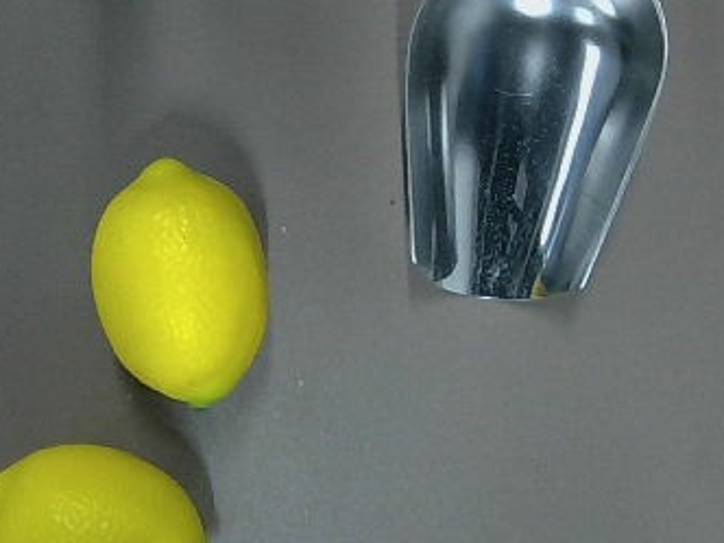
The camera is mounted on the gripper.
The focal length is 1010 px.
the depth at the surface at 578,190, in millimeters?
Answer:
roughly 394 millimeters
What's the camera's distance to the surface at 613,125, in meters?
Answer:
roughly 0.387 meters
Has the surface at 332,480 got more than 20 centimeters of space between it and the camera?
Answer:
yes
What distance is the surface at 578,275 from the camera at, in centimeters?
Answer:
roughly 40.6 centimeters
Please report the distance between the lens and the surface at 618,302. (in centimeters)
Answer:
roughly 42.6 centimeters
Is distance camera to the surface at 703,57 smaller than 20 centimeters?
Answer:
no
